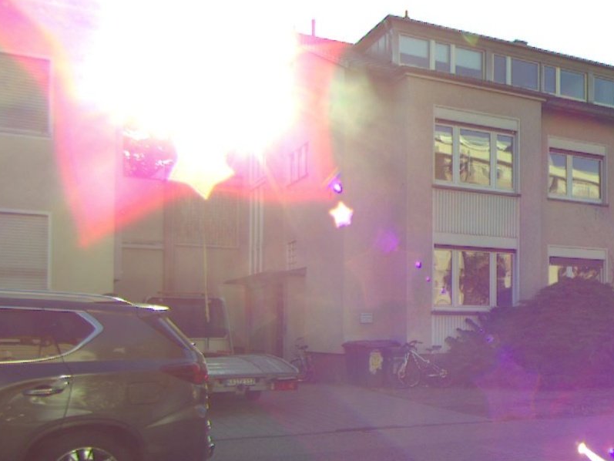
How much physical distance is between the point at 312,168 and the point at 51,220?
7044 millimetres

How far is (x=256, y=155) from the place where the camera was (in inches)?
1011

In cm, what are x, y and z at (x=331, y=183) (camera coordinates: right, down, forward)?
(69, -116, 2017)

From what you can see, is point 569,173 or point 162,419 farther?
point 569,173

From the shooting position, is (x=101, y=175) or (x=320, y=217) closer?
(x=101, y=175)

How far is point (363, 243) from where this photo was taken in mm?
19572

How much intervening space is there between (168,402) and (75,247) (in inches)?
456

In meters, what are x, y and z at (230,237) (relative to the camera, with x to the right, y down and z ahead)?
(-2.74, 0.32, 30.25)

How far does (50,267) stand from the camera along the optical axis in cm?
1738

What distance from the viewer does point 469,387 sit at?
1682 centimetres

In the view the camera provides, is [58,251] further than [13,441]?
Yes

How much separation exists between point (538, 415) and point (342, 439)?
382 cm

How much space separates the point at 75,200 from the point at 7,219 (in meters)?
1.33

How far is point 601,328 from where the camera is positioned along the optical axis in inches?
696

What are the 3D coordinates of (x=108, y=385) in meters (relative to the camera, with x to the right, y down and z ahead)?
(-1.53, 1.19, 6.36)

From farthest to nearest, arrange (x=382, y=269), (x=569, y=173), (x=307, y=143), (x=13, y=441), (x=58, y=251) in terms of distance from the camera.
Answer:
1. (x=569, y=173)
2. (x=307, y=143)
3. (x=382, y=269)
4. (x=58, y=251)
5. (x=13, y=441)

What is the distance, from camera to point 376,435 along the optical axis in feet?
33.4

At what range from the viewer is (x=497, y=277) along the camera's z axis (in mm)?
21365

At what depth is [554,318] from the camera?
18107 millimetres

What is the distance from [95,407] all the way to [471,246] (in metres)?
14.7

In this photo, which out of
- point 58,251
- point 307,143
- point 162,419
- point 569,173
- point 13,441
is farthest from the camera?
point 569,173

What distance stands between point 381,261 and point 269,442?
33.7 ft

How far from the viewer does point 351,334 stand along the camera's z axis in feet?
63.1
